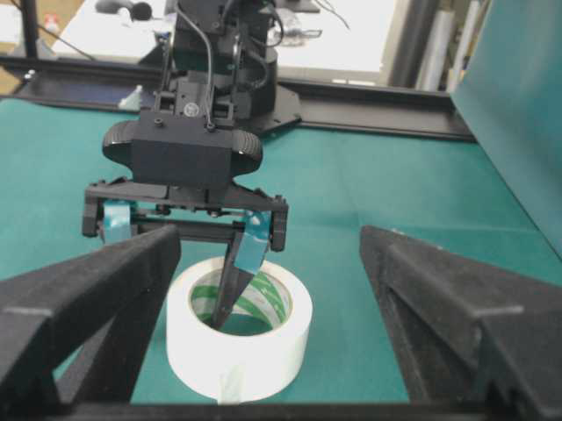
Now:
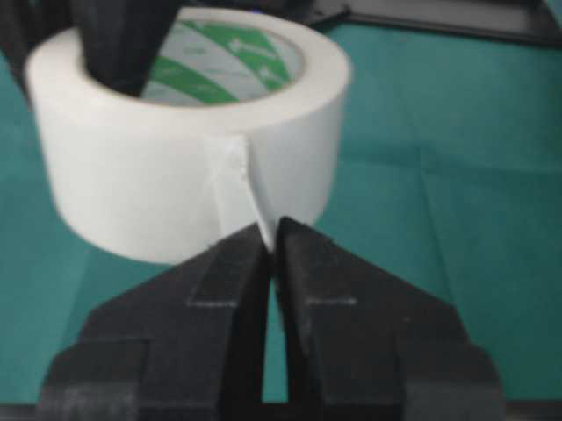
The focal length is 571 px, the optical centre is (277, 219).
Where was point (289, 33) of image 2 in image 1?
moved
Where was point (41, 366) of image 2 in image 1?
hidden
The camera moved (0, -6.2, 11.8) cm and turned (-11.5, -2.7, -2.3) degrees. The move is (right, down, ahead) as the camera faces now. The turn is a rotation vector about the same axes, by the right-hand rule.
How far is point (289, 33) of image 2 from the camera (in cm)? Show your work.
Same point in image 1: it moved, so can't triangulate
Estimated depth ~ 16.0 cm
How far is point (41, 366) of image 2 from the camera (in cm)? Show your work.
Same point in image 1: hidden, so can't triangulate
Estimated depth ~ 29.0 cm
